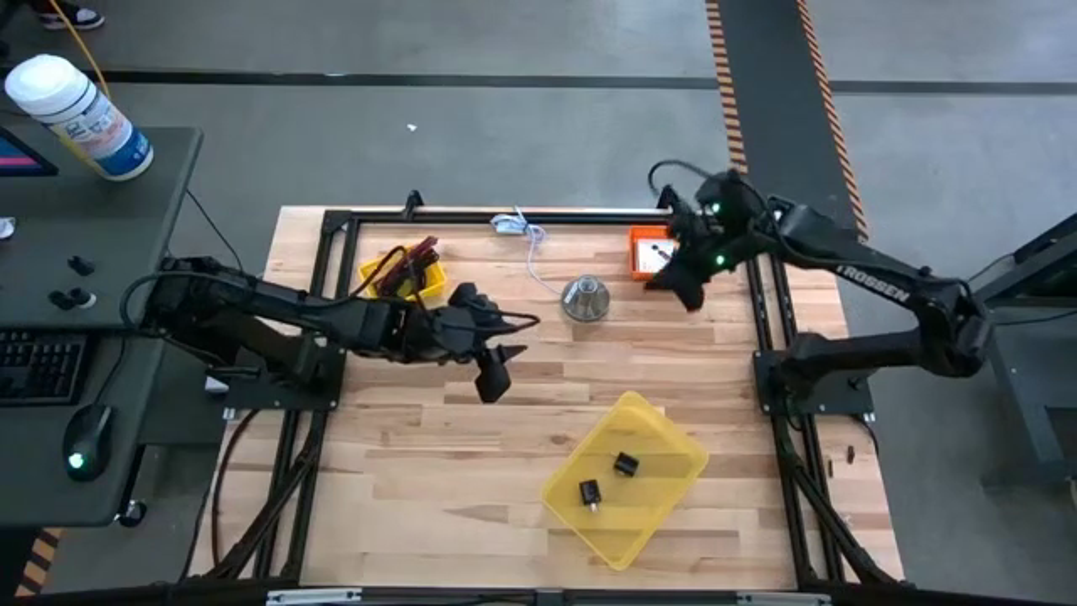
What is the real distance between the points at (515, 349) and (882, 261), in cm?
51.6
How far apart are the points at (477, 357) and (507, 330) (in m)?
0.087
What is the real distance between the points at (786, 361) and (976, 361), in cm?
28.2
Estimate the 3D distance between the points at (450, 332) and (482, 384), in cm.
13.8
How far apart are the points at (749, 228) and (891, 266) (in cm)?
17.6
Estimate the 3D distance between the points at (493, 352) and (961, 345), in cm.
61.1
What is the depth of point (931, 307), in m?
0.650
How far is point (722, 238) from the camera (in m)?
0.788
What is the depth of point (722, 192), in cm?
72.9
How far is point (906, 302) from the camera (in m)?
0.676
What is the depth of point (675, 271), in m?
0.764
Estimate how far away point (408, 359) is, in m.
0.737
